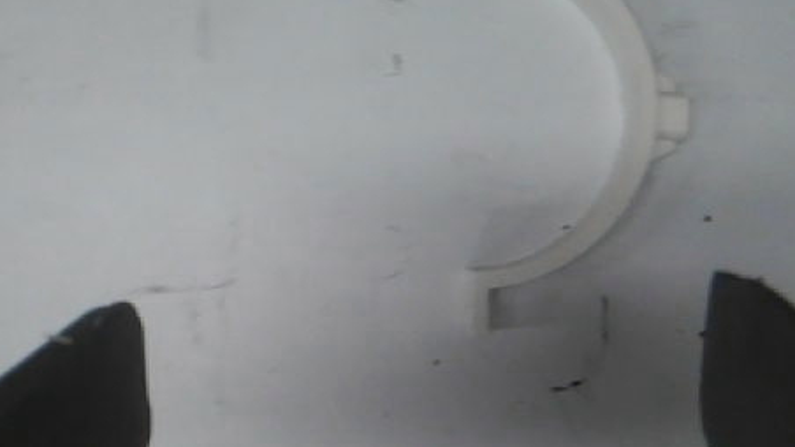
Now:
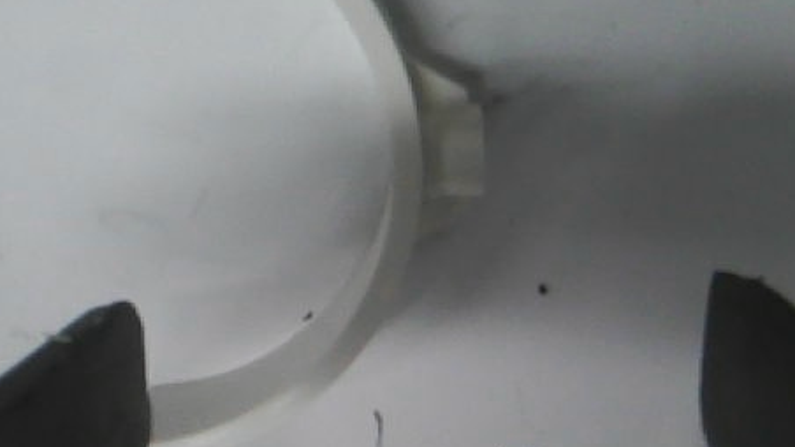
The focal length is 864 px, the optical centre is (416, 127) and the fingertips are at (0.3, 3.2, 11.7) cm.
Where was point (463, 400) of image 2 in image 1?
[658, 291]
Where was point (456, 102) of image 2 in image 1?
[672, 92]
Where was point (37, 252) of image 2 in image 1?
[412, 175]
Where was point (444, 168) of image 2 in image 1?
[665, 125]
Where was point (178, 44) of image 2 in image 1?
[513, 63]
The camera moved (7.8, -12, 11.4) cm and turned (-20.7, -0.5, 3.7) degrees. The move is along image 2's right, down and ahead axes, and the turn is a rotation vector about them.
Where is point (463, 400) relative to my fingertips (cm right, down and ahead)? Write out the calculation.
Match in image 1: (658, 291)
Lens distortion: small
With the camera's turn undone = (658, 291) rotated by (20.7, 0.5, -3.7) degrees = (666, -41)
Disparity in y = -41 - 400 = -441 px
Pixels from centre = -41 - 127 = -168 px
Depth = (focal length * move down - pixels from centre * move ahead) / disparity = (864 * (-12) - (-168) * 11.4) / (-441) = (-10368 - (-1915.2)) / (-441) = -8452.8 / (-441) = 19.2 cm
Right of the camera = (x - centre x) * depth / focal length = (463 - 416) * 19.2 / 864 = 1.0 cm
Down from the camera = (y - centre y) * depth / focal length = (400 - 127) * 19.2 / 864 = 6.1 cm
From the fingertips = (right, down, depth) - fingertips = (1.0, 6.1, 19.2) - (0.3, 3.2, 11.7) = (0.7, 2.9, 7.5) cm
Between the fingers? no
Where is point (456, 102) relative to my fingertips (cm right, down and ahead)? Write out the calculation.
Match in image 1: (672, 92)
Lens distortion: small
With the camera's turn undone = (672, 92) rotated by (20.7, 0.5, -3.7) degrees = (690, -260)
Disparity in y = -260 - 102 = -362 px
Pixels from centre = -260 - 127 = -387 px
Depth = (focal length * move down - pixels from centre * move ahead) / disparity = (864 * (-12) - (-387) * 11.4) / (-362) = (-10368 - (-4411.8)) / (-362) = -5956.2 / (-362) = 16.5 cm
Right of the camera = (x - centre x) * depth / focal length = (456 - 416) * 16.5 / 864 = 0.8 cm
Down from the camera = (y - centre y) * depth / focal length = (102 - 127) * 16.5 / 864 = -0.5 cm
From the fingertips = (right, down, depth) - fingertips = (0.8, -0.5, 16.5) - (0.3, 3.2, 11.7) = (0.5, -3.7, 4.8) cm
Between the fingers? no
